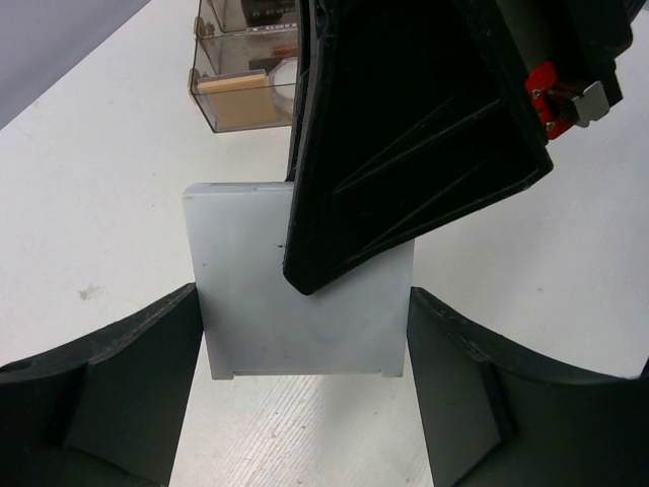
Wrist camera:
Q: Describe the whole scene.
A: Two dark gripper fingers are on either side of a plain white box-like object above a scuffed white surface. A large black angular part with a small red and metal piece covers the upper right. Behind it is a clear plastic organizer with small items inside.
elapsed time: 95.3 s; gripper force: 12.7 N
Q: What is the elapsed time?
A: 95.3 s
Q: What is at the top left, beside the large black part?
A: A clear plastic organizer with small items inside
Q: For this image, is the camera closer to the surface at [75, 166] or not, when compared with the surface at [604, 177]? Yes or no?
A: no
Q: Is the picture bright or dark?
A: Fairly bright
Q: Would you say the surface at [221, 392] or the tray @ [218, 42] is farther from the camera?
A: the tray @ [218, 42]
